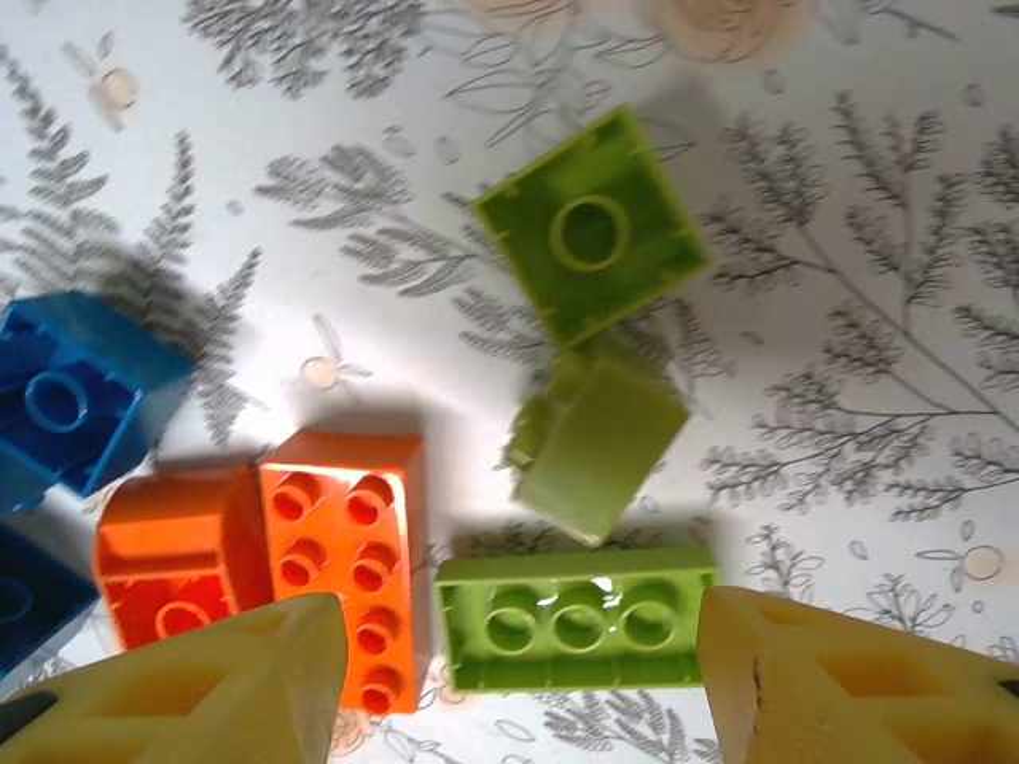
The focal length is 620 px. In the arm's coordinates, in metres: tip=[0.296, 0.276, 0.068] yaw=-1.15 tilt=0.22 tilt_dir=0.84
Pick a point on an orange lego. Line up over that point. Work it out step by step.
Orange lego: at (341, 494)
Where the gripper would land: (539, 477)
Gap right in the image ~ -0.041 m
Gap up in the image ~ 0.003 m
Image right, in the arm's axes = (cos(yaw), sin(yaw)) = (cos(-1.15), sin(-1.15)) = (0.408, -0.913)
Image up, in the arm's axes = (-sin(yaw), cos(yaw)) = (0.913, 0.408)
Move = gap right * image right + gap up * image up = -0.041 * (0.408, -0.913) + 0.003 * (0.913, 0.408) = (-0.014, 0.039) m
Goal = tip + move = (0.296, 0.276) + (-0.014, 0.039) = (0.282, 0.315) m
Distance to move = sqrt((-0.014)**2 + 0.039**2) = 0.041 m
Lined up before the move (within 0.02 m)? 0.041 >= 0.02, so no
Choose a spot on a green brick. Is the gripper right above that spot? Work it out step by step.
Green brick: at (589, 441)
Where the gripper would land: (539, 477)
Gap right in the image ~ 0.010 m
Gap up in the image ~ 0.021 m
Image right, in the arm's axes = (cos(yaw), sin(yaw)) = (cos(-1.15), sin(-1.15)) = (0.408, -0.913)
Image up, in the arm's axes = (-sin(yaw), cos(yaw)) = (0.913, 0.408)
Move = gap right * image right + gap up * image up = 0.010 * (0.408, -0.913) + 0.021 * (0.913, 0.408) = (0.023, -0.001) m
Goal = tip + move = (0.296, 0.276) + (0.023, -0.001) = (0.319, 0.275) m
Distance to move = sqrt(0.023**2 + (-0.001)**2) = 0.023 m
Lined up (within 0.02 m)? 0.023 >= 0.02, so no
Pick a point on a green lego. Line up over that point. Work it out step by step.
Green lego: at (575, 619)
Where the gripper would land: (539, 477)
Gap right in the image ~ 0.008 m
Gap up in the image ~ -0.033 m
Image right, in the arm's axes = (cos(yaw), sin(yaw)) = (cos(-1.15), sin(-1.15)) = (0.408, -0.913)
Image up, in the arm's axes = (-sin(yaw), cos(yaw)) = (0.913, 0.408)
Move = gap right * image right + gap up * image up = 0.008 * (0.408, -0.913) + (-0.033) * (0.913, 0.408) = (-0.027, -0.021) m
Goal = tip + move = (0.296, 0.276) + (-0.027, -0.021) = (0.269, 0.255) m
Distance to move = sqrt((-0.027)**2 + (-0.021)**2) = 0.034 m
Lined up before the move (within 0.02 m)? 0.034 >= 0.02, so no
